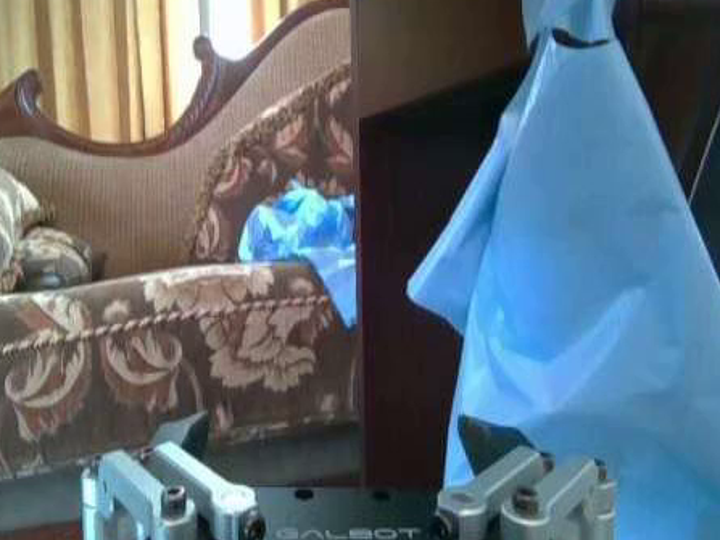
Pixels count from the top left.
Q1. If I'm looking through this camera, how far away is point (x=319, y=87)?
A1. 1.640 metres

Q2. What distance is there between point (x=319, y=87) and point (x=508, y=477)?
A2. 1.567 metres

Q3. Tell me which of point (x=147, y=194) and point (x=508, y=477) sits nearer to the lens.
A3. Point (x=508, y=477)

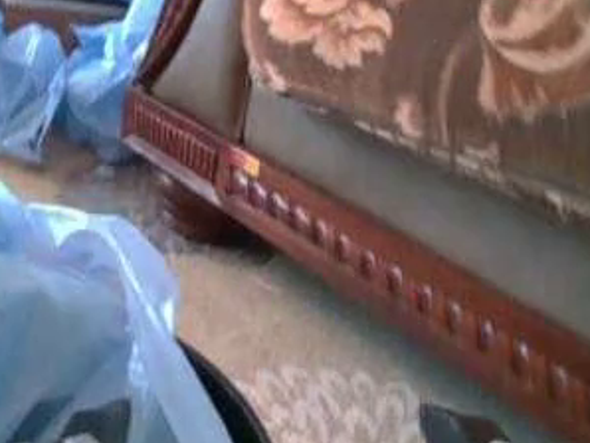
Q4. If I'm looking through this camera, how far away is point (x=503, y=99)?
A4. 0.624 metres

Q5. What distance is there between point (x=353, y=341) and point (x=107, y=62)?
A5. 0.667 metres

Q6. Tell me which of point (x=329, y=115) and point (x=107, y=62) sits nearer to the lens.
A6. Point (x=329, y=115)

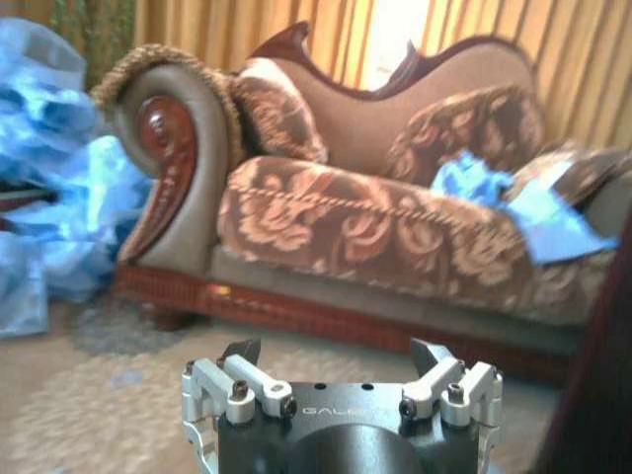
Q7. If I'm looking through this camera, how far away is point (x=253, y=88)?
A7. 0.961 metres

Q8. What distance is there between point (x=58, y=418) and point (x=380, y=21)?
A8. 2.273 metres

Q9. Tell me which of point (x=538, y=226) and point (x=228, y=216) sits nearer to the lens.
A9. Point (x=228, y=216)

